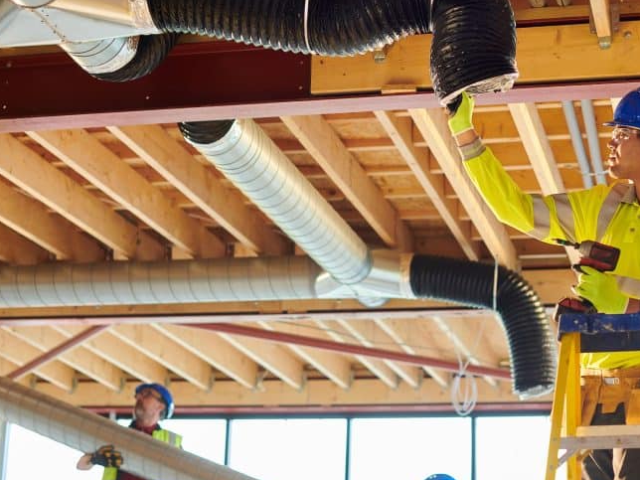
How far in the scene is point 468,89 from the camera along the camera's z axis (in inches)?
155

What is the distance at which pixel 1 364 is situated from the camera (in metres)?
12.1

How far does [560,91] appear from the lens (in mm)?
5072

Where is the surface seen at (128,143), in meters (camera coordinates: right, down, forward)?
(-1.02, -0.51, 6.55)

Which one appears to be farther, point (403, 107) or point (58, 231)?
point (58, 231)

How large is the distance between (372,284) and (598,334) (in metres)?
4.73

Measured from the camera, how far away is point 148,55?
5.04 meters

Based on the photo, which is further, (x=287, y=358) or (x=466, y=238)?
(x=287, y=358)

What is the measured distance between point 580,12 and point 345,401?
310 inches

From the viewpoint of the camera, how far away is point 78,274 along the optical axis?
26.6 ft

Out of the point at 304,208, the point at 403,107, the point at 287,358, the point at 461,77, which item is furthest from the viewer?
the point at 287,358

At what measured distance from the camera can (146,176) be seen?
7727 mm

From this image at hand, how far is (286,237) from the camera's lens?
8567 mm

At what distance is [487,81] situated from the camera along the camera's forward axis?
12.9 ft

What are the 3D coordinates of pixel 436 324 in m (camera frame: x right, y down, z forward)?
(1.00, 0.72, 10.37)

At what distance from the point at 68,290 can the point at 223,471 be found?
61.7 inches

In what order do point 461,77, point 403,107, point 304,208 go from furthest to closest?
1. point 304,208
2. point 403,107
3. point 461,77

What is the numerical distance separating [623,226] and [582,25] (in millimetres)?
1918

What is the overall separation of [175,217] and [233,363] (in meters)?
4.12

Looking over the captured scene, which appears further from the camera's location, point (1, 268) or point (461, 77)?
point (1, 268)

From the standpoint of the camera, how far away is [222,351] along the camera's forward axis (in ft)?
38.1

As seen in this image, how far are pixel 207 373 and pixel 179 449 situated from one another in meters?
4.67

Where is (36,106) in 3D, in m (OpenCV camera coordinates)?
(-1.29, -0.61, 5.65)
